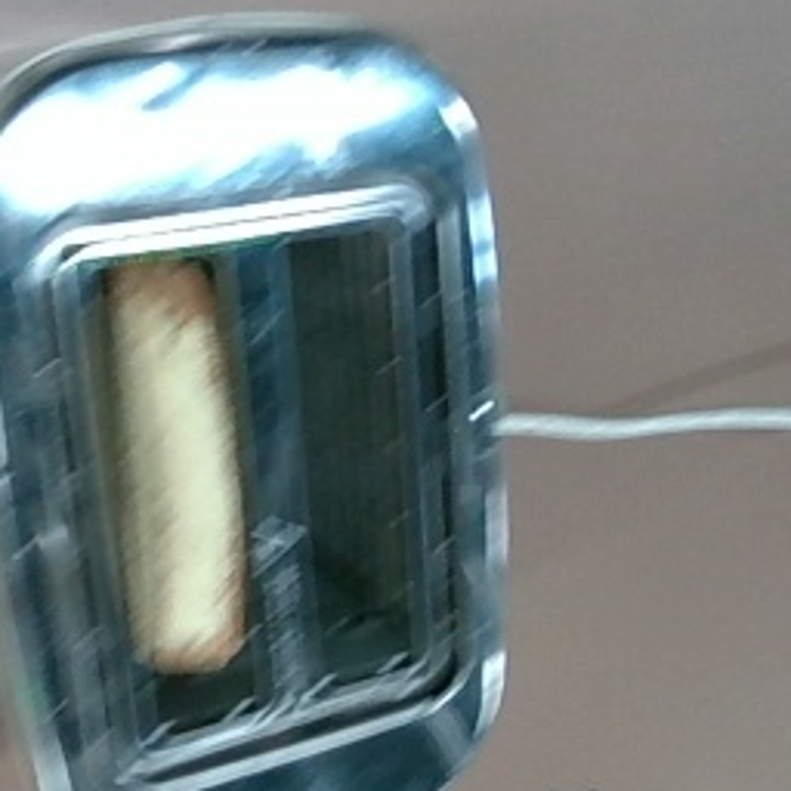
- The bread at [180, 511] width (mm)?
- roughly 33 millimeters
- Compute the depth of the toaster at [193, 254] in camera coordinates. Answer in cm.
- roughly 31.4 centimeters
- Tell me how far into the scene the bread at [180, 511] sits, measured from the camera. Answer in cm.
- roughly 33.5 centimeters
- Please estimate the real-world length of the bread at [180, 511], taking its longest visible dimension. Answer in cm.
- roughly 11.9 centimeters
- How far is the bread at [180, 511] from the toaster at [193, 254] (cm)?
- roughly 7.3 centimeters
